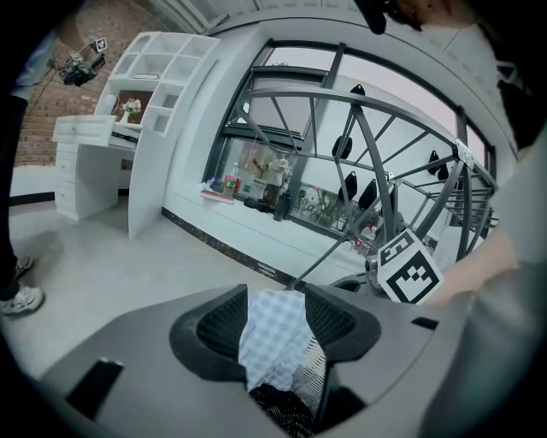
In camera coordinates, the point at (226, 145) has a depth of forty-nine inches.
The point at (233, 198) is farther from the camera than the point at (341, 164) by nine inches.
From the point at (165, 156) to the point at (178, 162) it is five inches.
